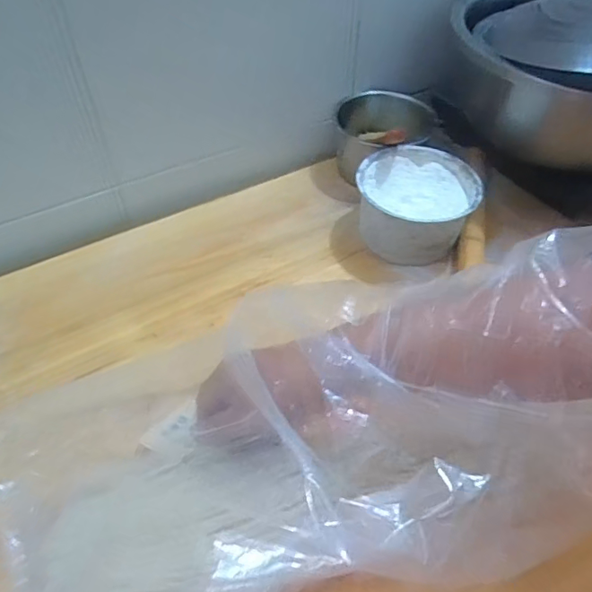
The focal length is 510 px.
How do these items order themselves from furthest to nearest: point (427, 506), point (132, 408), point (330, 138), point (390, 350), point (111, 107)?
point (330, 138), point (111, 107), point (132, 408), point (390, 350), point (427, 506)

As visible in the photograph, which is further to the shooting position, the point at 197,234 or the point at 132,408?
the point at 197,234

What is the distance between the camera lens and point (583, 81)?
1.517 feet

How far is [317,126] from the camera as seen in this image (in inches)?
26.54

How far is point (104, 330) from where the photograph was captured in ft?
1.670

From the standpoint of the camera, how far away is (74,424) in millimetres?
442

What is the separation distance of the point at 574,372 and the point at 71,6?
49.3 cm

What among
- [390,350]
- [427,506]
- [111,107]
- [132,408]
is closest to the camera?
[427,506]

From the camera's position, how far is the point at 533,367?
0.307 metres

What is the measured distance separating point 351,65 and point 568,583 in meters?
0.590

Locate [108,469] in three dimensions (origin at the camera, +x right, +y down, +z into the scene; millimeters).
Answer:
(-148, 137, 406)

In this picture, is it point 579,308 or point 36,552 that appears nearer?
point 579,308

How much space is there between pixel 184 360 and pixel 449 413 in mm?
268

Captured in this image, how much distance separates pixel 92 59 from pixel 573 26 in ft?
1.580

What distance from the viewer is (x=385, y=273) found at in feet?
1.870

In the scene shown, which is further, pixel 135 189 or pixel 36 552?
pixel 135 189

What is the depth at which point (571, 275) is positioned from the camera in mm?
304

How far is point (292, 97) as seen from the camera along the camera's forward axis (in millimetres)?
647

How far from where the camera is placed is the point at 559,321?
0.294 metres

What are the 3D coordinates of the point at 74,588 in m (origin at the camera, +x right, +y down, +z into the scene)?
(-0.143, 0.188, 0.333)

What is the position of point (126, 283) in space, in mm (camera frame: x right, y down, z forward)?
(-183, -13, 549)

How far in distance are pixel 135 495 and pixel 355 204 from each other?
40.8cm

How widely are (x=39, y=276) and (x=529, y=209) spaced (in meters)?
0.574
